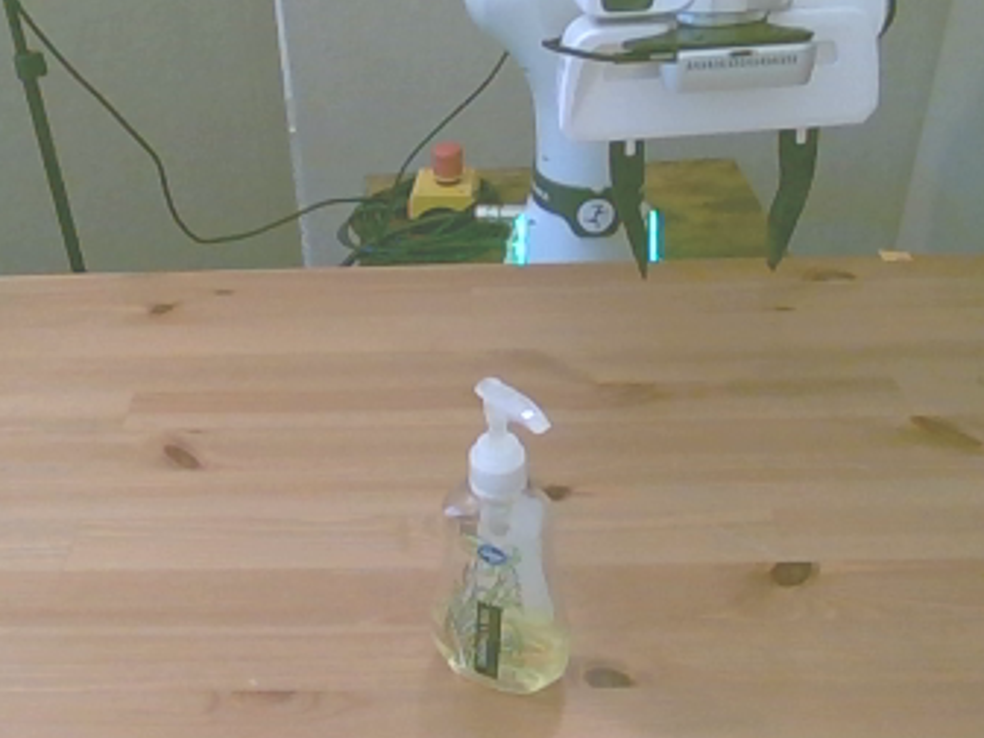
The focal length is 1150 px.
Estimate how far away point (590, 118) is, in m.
0.71
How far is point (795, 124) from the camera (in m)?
0.71
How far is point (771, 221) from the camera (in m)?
0.76
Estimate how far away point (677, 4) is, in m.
0.66
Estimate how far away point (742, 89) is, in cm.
70.3
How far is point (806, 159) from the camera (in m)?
0.73
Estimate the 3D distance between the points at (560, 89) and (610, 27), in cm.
4.7
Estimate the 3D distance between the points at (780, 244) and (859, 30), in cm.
14.2
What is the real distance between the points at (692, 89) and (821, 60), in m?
0.08
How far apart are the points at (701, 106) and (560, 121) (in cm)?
8.6
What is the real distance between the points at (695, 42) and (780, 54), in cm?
5.6
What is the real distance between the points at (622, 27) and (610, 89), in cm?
4.0
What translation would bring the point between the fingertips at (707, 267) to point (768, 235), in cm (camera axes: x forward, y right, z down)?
-0.9, 3.9, -2.1
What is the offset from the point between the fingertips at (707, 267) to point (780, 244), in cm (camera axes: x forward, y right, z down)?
-2.1, 4.3, -1.4
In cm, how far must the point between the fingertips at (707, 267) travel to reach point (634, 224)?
6.5
